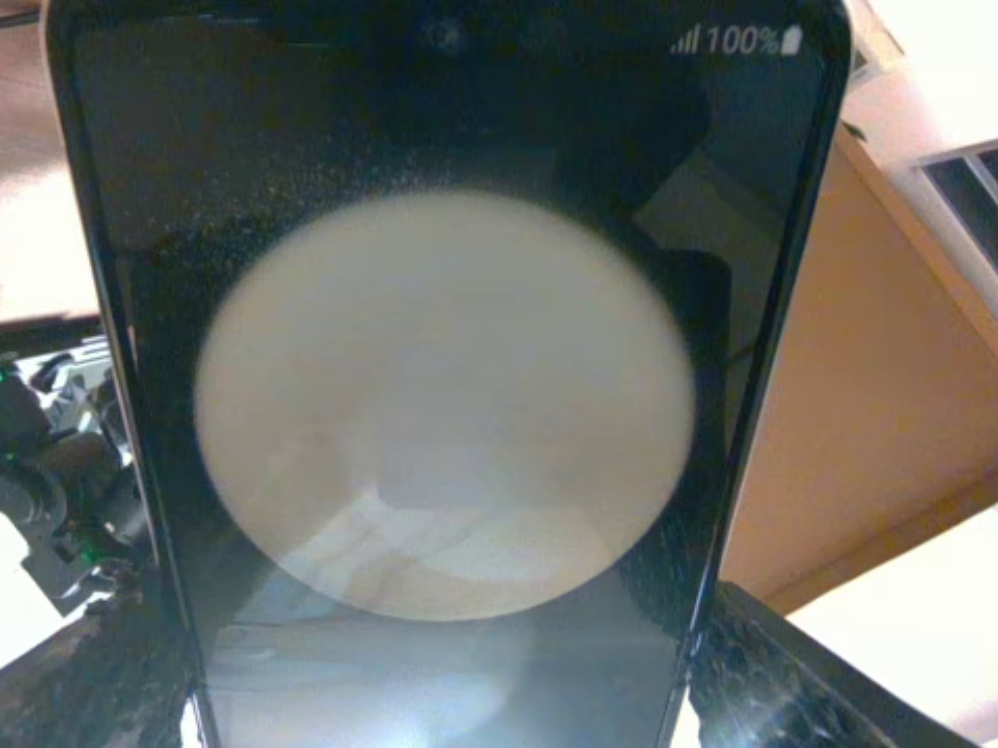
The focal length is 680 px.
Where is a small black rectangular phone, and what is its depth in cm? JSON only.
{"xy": [448, 206], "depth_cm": 6.9}
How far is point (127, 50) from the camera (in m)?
0.063
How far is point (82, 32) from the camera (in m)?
0.062
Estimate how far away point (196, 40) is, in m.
0.063
